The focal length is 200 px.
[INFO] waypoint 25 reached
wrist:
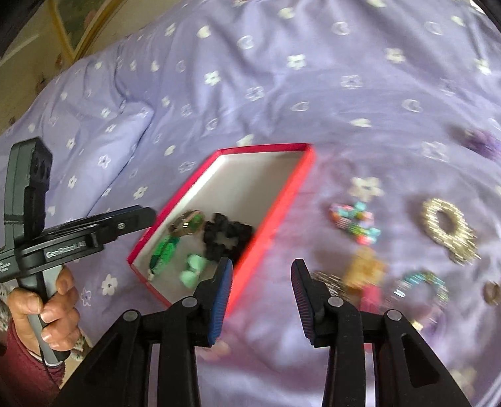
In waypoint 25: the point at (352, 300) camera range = 0.150 metres
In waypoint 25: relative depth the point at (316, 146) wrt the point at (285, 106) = -0.104 metres
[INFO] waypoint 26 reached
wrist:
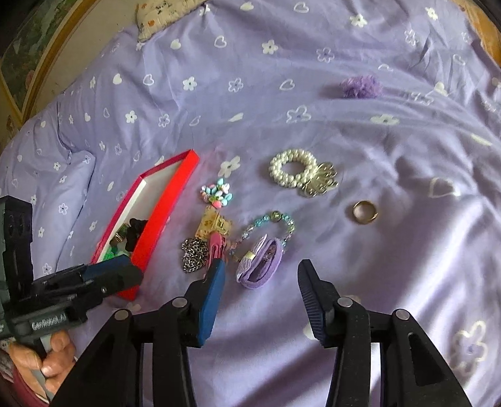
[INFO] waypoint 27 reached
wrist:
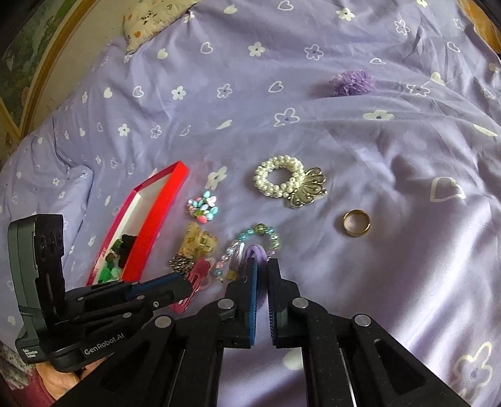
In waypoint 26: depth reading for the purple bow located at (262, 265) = 0.164 metres
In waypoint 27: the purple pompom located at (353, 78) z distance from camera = 0.248 metres
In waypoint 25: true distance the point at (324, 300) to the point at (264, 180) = 0.254 metres
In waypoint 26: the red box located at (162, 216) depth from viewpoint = 0.293 metres
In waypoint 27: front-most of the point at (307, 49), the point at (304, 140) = the point at (304, 140)
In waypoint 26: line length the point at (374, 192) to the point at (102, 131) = 0.870 metres
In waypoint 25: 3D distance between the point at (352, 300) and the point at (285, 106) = 0.410 metres
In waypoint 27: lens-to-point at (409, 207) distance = 0.126 metres
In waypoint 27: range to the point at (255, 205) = 0.223 metres
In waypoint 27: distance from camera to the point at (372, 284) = 0.108 metres
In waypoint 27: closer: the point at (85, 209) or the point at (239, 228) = the point at (239, 228)
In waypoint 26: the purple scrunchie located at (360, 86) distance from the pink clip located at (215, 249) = 0.335 metres
